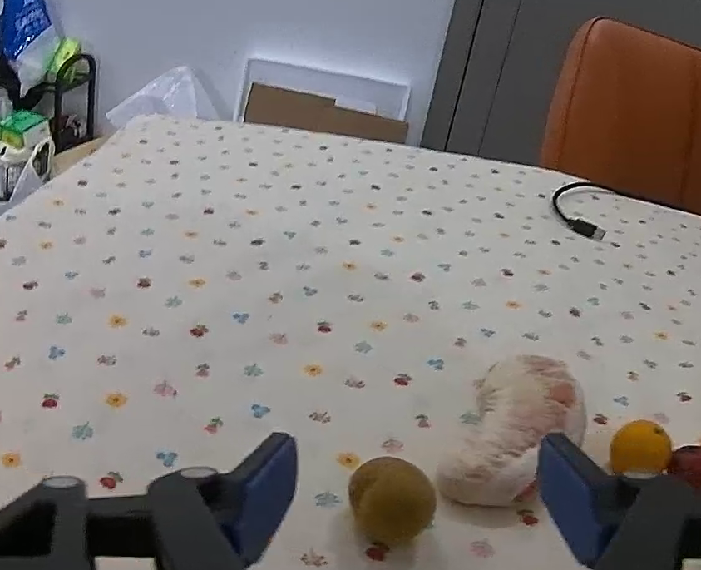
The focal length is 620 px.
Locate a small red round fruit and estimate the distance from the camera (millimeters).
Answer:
[696,463], 207 millimeters

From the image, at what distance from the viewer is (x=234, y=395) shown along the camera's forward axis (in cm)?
23.3

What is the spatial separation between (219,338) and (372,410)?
73 mm

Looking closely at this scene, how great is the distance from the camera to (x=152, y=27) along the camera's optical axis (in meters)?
1.615

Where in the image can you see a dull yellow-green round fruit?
(391, 498)

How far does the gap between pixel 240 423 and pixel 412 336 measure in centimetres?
9.9

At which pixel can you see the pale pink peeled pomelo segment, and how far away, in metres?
(511, 440), 0.213 metres

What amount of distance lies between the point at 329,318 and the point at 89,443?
5.03 inches

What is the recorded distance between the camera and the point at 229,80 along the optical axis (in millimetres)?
1683

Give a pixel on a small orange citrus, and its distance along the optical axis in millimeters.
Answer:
(642, 447), 212 millimeters

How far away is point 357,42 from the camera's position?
63.32 inches

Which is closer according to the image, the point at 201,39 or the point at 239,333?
the point at 239,333

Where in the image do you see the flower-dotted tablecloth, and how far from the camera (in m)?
(278, 276), 0.312 m

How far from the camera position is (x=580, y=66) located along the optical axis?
568 mm

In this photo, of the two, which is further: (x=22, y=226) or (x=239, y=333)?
(x=22, y=226)

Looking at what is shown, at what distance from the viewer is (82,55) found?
5.174 ft

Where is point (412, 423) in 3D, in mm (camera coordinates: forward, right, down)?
(236, 23, 54)

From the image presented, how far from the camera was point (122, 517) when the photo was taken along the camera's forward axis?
87 mm

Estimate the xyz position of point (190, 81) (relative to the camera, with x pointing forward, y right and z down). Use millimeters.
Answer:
(1527, -426, -530)

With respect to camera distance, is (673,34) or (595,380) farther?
(673,34)

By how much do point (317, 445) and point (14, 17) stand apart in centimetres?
170.0

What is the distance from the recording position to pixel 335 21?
62.24 inches
